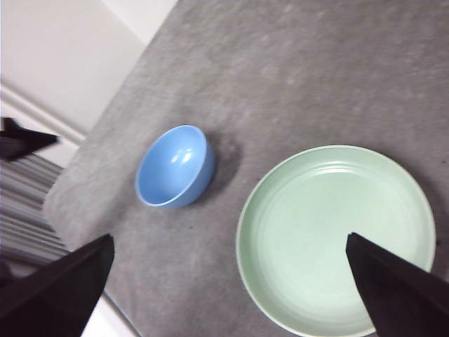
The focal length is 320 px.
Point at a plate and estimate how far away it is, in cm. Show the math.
Pixel: (335, 237)
Edges: (264, 313), (400, 166)
Apparent size = √((400 − 264)² + (313 − 166)²) = 200 px
Real size ≈ 19.5 cm
Depth = focal length × real size ÷ apparent size = 320 × 19.5 ÷ 200 = 31.2 cm
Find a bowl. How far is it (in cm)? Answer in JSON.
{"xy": [174, 167], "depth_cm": 52.7}
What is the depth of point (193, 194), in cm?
42.9
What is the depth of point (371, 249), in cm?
10.5
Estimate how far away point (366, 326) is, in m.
0.274
